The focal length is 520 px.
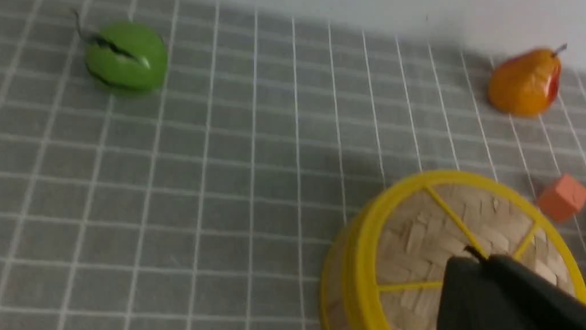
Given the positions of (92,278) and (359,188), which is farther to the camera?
(359,188)

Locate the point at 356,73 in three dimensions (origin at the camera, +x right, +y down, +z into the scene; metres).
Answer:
(0.072, -0.104, 0.588)

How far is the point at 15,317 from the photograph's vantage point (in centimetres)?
34.2

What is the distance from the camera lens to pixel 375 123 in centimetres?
54.6

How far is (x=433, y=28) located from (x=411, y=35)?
0.089ft

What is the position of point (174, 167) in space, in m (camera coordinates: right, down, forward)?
(-0.102, 0.002, 0.445)

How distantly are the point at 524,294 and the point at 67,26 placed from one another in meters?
0.512

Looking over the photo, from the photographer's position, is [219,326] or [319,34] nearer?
[219,326]

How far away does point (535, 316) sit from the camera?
93 millimetres

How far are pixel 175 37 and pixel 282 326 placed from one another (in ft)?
1.041

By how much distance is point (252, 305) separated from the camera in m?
0.393

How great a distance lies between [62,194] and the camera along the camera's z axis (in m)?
0.402

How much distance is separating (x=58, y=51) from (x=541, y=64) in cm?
49.2

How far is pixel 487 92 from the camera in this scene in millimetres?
628

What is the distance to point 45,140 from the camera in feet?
1.397

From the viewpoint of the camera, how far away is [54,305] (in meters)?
0.353

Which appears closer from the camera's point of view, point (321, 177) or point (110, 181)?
point (110, 181)

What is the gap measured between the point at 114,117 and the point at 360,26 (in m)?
0.326

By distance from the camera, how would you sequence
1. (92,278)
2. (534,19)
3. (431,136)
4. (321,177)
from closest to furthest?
(92,278)
(321,177)
(431,136)
(534,19)

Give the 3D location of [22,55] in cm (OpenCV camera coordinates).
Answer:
(-24.9, -10.1, 47.1)

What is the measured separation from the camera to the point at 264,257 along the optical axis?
419mm

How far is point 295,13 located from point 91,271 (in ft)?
1.267

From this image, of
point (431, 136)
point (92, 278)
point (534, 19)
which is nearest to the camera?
point (92, 278)
